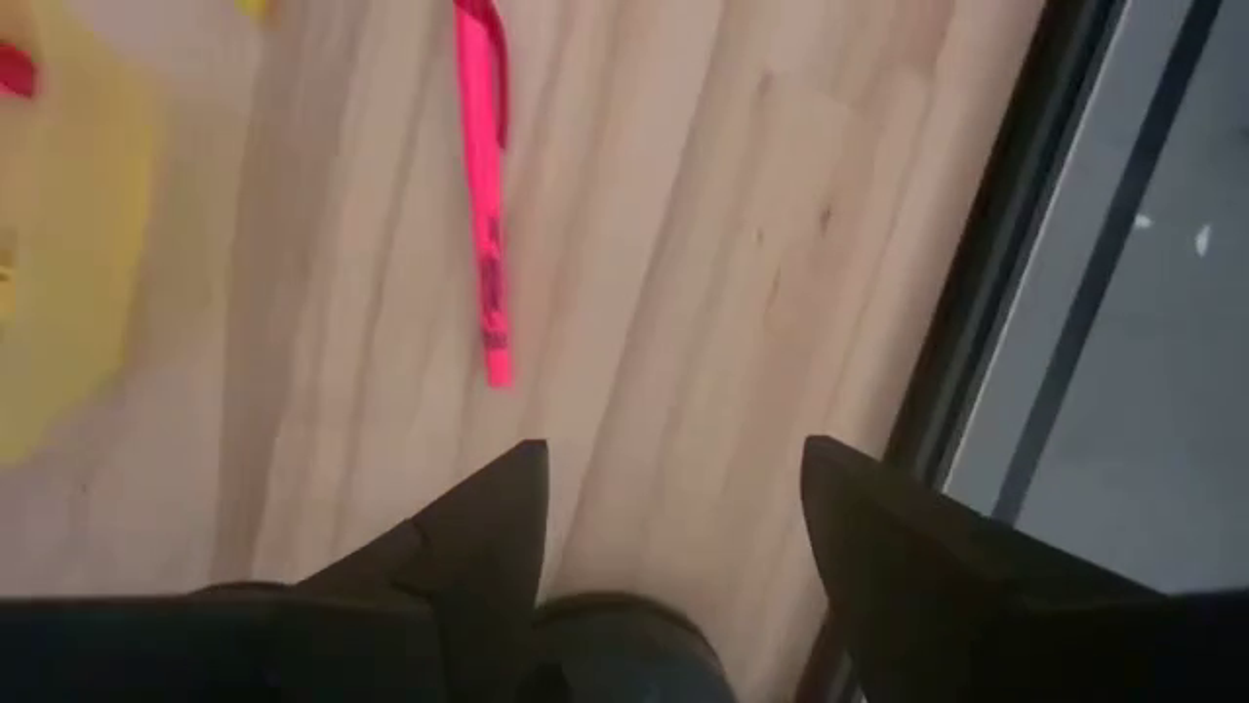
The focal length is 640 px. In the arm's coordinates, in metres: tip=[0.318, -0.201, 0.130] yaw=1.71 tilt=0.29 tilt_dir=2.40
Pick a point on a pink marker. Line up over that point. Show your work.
Pink marker: at (488, 196)
Going straight down, the gripper lands at: (565, 339)
Gap right in the picture: about -0.028 m
Gap up in the picture: about 0.053 m
Picture right, in the arm's axes = (cos(yaw), sin(yaw)) = (cos(1.71), sin(1.71)) = (-0.139, 0.990)
Picture up, in the arm's axes = (-sin(yaw), cos(yaw)) = (-0.990, -0.139)
Move = gap right * picture right + gap up * picture up = -0.028 * (-0.139, 0.990) + 0.053 * (-0.990, -0.139) = (-0.049, -0.035) m
Goal = tip + move = (0.318, -0.201) + (-0.049, -0.035) = (0.269, -0.236) m
Length of the move = sqrt((-0.049)^2 + (-0.035)^2) = 0.060 m
Already lined up (within 0.02 m)? 0.060 >= 0.02, so no
